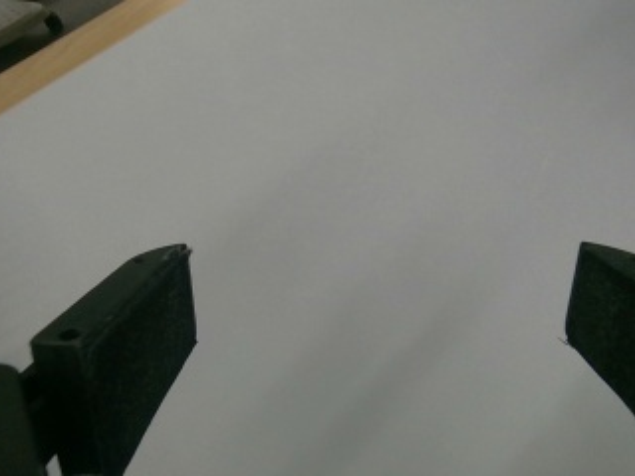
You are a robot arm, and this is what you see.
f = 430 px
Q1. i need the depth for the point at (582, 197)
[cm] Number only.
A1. 20.4

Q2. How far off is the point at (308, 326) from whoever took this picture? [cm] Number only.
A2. 20.0

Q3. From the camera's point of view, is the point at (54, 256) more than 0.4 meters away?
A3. no

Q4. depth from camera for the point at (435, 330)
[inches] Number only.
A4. 7.4

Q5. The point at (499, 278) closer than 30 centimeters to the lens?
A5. yes

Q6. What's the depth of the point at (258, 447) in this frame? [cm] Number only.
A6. 17.8

